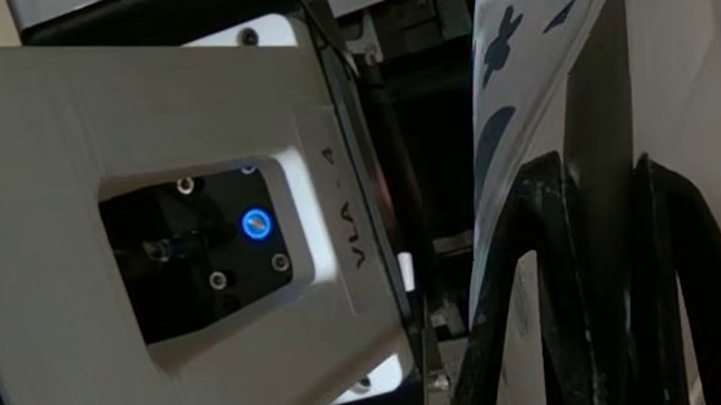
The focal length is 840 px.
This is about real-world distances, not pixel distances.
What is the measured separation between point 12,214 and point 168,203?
0.25 metres

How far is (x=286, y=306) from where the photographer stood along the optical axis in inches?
13.68

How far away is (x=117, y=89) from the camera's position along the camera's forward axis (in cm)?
28.6

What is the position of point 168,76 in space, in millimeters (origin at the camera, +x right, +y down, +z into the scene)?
(-65, -44, 315)

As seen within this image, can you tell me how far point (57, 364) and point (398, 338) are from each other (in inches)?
9.03

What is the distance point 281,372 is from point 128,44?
21.6 centimetres

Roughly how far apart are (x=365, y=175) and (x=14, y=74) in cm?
22.1

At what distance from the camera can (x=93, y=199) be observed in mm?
260

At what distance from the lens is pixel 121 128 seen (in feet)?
0.92

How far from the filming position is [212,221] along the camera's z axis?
47.8 centimetres

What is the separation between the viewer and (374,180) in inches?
17.96

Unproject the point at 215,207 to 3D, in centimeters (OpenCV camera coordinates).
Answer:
(-7.5, 0.3, 47.7)

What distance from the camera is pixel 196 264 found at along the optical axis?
47.8 centimetres

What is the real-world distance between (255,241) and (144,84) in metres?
0.18

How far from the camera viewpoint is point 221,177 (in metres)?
0.47

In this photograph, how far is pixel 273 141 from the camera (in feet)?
1.23

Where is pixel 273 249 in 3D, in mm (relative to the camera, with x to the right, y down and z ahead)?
(-44, 25, 465)
